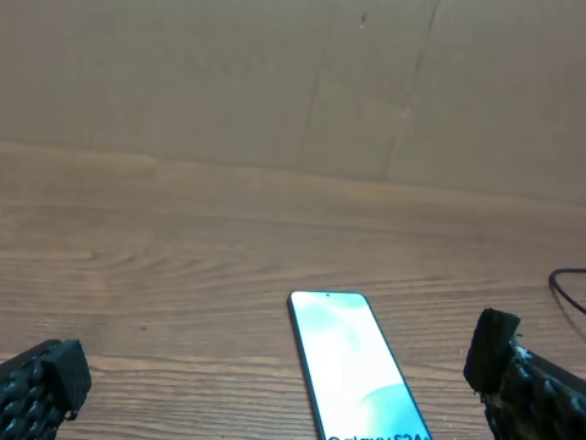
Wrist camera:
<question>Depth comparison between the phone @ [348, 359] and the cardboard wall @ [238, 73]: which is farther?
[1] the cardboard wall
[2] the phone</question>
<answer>[1]</answer>
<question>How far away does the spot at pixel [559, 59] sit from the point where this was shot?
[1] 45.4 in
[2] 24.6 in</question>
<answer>[2]</answer>
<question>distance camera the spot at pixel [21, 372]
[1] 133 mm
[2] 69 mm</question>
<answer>[2]</answer>
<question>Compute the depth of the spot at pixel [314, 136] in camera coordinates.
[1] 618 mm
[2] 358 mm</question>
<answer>[1]</answer>
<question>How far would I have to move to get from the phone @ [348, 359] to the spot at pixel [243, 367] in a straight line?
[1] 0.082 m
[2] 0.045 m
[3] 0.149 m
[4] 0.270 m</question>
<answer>[1]</answer>
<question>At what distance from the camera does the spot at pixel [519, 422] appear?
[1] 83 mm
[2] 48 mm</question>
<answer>[1]</answer>
